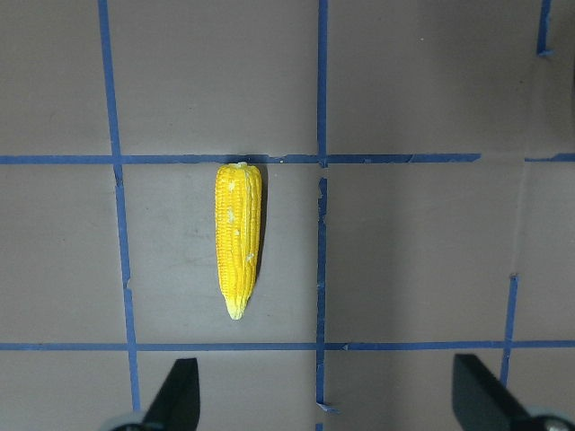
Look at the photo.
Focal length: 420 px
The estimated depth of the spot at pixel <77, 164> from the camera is 19.1 inches.
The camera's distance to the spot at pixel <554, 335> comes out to 20.9 inches.
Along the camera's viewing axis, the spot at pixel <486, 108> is 18.7 inches out.
